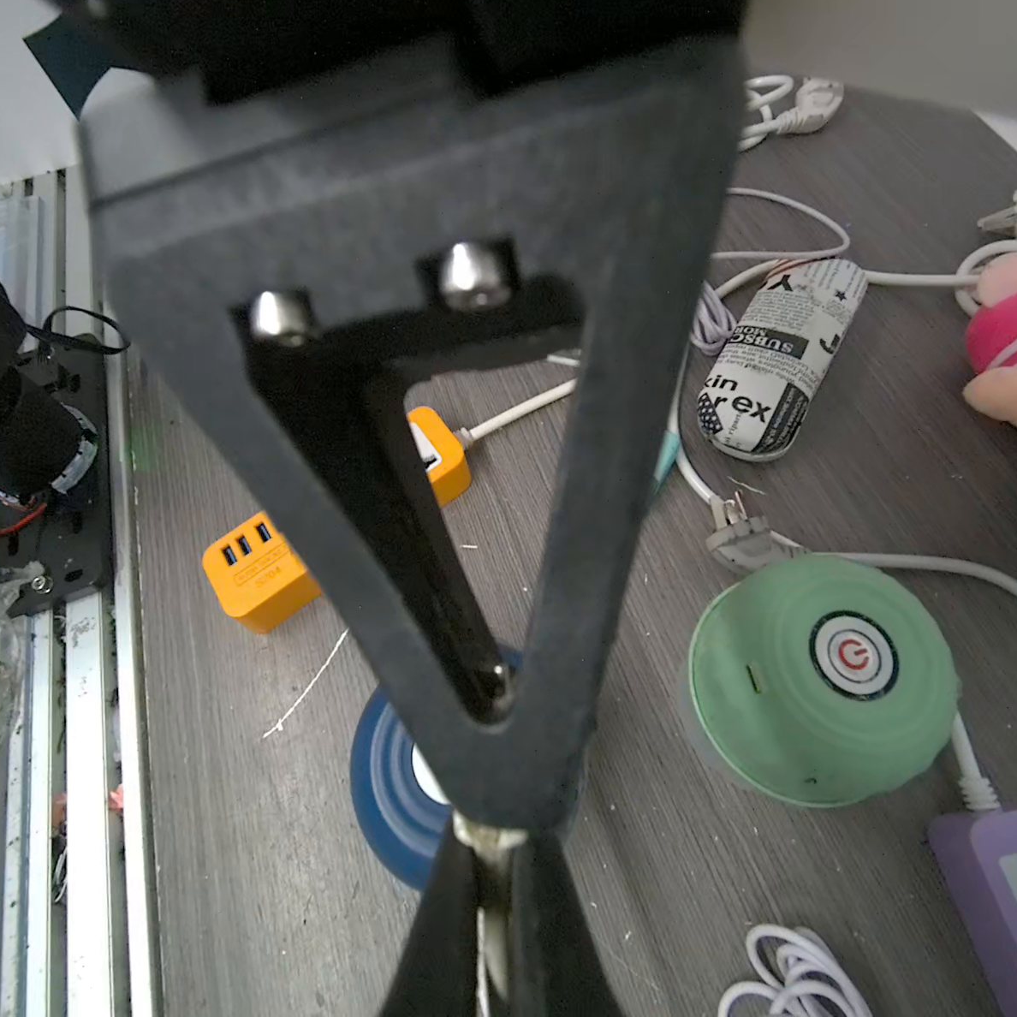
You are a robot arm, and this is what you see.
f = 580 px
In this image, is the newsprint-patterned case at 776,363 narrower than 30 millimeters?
No.

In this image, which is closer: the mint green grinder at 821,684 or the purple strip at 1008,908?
The mint green grinder.

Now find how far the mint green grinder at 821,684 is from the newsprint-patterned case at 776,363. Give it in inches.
7.7 inches.

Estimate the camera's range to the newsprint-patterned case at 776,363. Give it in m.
0.331 meters.

